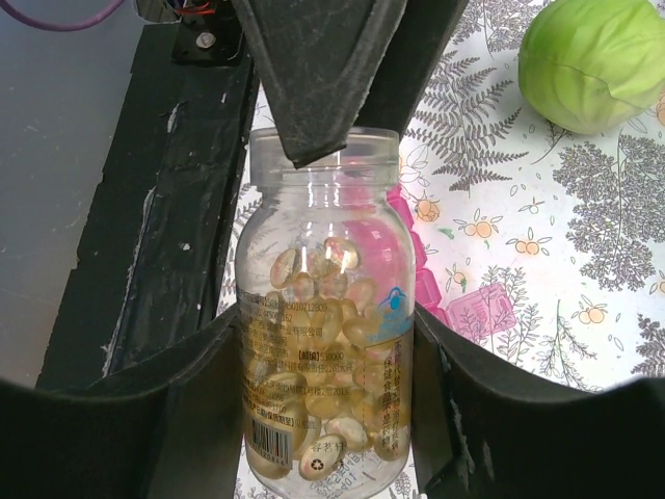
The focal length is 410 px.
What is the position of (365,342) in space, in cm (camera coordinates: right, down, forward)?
(0.8, 2.2, 10.0)

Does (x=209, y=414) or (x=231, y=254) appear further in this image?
(x=231, y=254)

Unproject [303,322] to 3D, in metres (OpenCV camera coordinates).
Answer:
(-0.007, 0.016, 0.098)

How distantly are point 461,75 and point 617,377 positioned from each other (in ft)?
0.87

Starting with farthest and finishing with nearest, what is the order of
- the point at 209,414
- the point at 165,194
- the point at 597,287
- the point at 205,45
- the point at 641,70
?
the point at 205,45
the point at 165,194
the point at 597,287
the point at 641,70
the point at 209,414

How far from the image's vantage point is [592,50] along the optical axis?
24.9 cm

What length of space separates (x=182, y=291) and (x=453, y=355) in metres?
0.27

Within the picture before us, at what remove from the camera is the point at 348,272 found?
99mm

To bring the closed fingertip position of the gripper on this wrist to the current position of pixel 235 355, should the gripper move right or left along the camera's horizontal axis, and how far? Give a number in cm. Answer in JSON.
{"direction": "left", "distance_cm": 2.5}

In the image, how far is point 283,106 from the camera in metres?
0.08

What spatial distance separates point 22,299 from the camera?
0.33 meters

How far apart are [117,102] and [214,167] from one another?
0.434 ft

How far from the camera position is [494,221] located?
1.007 ft

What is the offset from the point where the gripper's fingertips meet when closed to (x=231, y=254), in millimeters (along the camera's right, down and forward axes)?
(-79, -19, 174)

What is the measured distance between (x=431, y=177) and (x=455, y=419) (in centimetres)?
26.8

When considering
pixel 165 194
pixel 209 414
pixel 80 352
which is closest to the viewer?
pixel 209 414

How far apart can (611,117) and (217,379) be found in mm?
308

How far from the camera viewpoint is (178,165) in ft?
1.18

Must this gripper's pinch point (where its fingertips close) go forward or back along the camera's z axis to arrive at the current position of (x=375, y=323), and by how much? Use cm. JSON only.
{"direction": "back", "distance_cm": 4.8}

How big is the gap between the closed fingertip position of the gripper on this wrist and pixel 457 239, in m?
0.18

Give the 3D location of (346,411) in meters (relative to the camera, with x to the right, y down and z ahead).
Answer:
(0.003, 0.039, 0.101)

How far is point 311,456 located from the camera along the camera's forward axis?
0.336ft

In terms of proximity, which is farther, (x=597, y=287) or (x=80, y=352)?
(x=80, y=352)

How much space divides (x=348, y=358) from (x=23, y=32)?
0.55m

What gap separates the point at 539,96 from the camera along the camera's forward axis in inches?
11.32

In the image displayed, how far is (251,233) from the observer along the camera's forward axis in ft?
0.36
